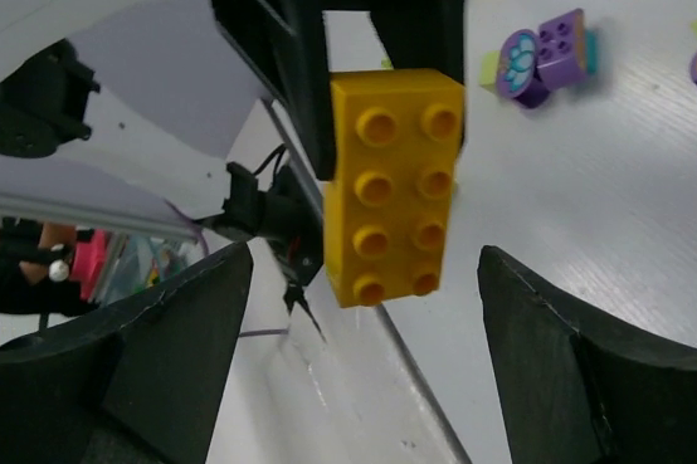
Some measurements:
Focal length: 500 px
<question>Is the studded purple lego at (517, 83) at a distance of more than 0.15 m from the gripper's fingertips, in a straight line?</question>
<answer>yes</answer>
<question>From the wrist camera's view, toward which side should the purple brick at (563, 35) be moved to get in line with the gripper?</question>
<answer>left</answer>
